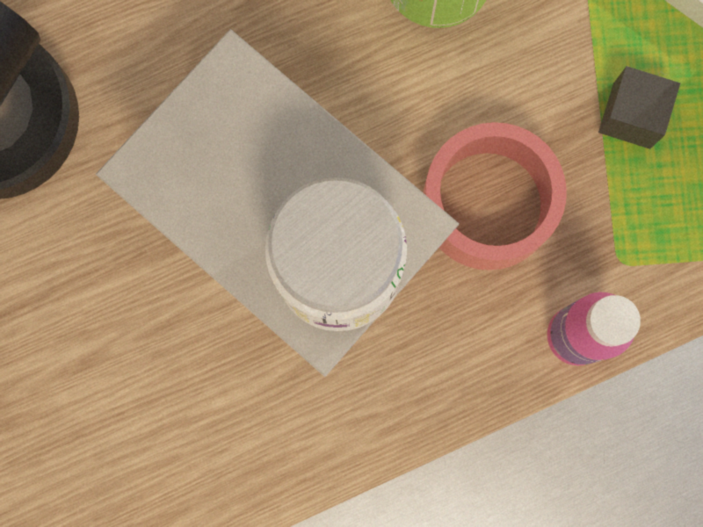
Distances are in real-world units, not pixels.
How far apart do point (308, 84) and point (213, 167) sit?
0.18 meters

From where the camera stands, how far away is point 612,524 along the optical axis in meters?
1.50

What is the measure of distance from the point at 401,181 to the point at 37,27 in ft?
1.11

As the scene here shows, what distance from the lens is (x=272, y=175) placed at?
25.53 inches

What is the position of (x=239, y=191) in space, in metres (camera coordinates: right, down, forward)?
(-0.066, -0.042, 0.647)

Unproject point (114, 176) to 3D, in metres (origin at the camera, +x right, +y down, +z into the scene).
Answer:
(-0.139, -0.051, 0.649)

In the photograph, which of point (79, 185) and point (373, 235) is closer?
point (373, 235)

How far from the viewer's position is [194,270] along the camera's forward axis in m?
0.79

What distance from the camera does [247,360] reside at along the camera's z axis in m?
0.78

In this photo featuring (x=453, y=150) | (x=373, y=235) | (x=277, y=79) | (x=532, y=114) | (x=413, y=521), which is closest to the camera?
(x=373, y=235)

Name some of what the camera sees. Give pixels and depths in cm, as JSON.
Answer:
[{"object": "jar", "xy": [337, 253], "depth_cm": 54.4}]

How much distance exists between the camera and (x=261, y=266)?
641 millimetres

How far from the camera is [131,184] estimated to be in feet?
2.13

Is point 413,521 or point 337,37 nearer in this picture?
point 337,37

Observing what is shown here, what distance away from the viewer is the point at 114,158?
0.65 meters

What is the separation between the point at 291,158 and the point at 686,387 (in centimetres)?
103.6

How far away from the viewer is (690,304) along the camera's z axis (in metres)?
0.79

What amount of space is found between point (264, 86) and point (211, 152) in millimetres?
50
